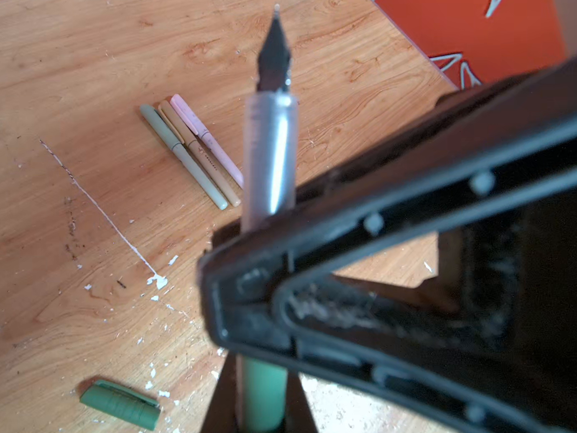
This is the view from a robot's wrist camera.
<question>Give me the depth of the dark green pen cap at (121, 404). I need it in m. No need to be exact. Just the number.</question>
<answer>0.20</answer>
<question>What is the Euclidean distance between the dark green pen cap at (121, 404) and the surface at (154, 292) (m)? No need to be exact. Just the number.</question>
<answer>0.08</answer>
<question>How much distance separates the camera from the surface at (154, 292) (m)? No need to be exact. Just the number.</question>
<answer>0.24</answer>
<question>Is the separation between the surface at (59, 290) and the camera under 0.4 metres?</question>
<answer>yes</answer>
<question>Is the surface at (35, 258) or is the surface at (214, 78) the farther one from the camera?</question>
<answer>surface at (214, 78)</answer>
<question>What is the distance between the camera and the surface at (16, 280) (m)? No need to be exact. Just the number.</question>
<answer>0.20</answer>
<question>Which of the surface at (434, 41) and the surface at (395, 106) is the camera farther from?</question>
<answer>surface at (434, 41)</answer>
